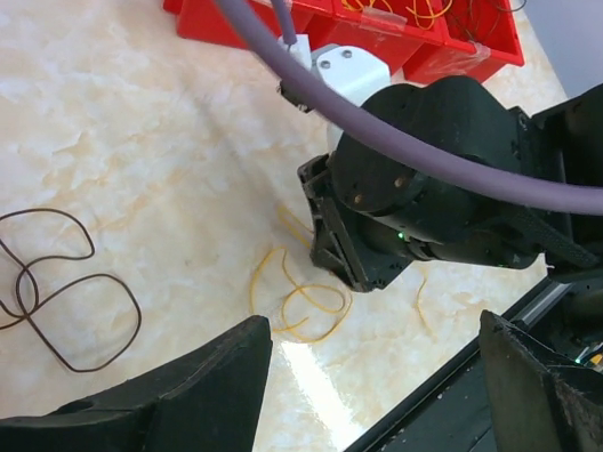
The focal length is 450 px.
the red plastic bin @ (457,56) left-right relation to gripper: right
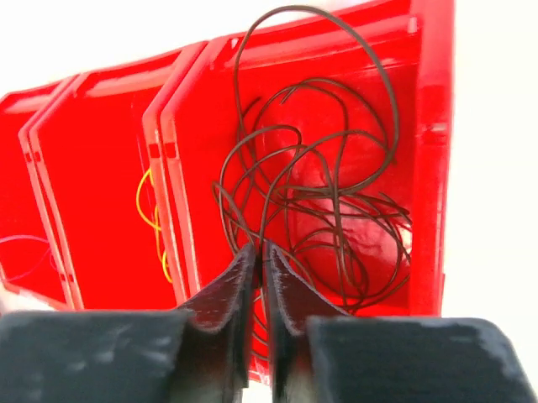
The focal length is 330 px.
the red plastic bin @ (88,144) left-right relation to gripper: left
